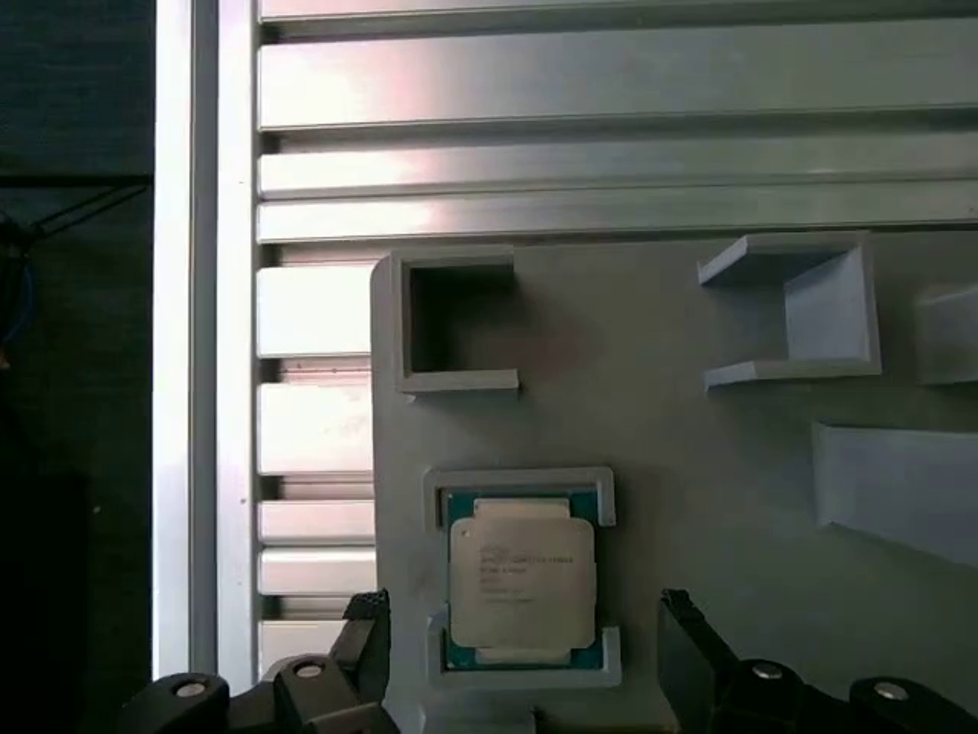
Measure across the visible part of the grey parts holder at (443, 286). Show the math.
Physical size ≈ 3.9 cm
Edges: (452, 248), (456, 390)
Apparent size = √((456 − 452)² + (390 − 248)²) = 142 px
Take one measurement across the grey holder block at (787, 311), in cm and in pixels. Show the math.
Physical size ≈ 3.8 cm
Edges: (782, 234), (793, 379)
Apparent size = √((793 − 782)² + (379 − 234)²) = 145 px
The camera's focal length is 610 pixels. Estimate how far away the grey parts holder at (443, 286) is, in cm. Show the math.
Depth = focal length × physical size ÷ apparent size = 610 × 3.9 ÷ 142 = 16.8 cm
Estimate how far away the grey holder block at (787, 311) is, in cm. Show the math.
Depth = focal length × physical size ÷ apparent size = 610 × 3.8 ÷ 145 = 16.0 cm
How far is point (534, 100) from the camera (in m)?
0.21
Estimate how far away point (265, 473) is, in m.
0.21
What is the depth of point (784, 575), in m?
0.19
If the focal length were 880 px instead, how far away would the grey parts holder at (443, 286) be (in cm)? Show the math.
Depth = focal length × physical size ÷ apparent size = 880 × 3.9 ÷ 142 = 24.2 cm
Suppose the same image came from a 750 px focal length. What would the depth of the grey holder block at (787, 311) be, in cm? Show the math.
Depth = focal length × physical size ÷ apparent size = 750 × 3.8 ÷ 145 = 19.7 cm
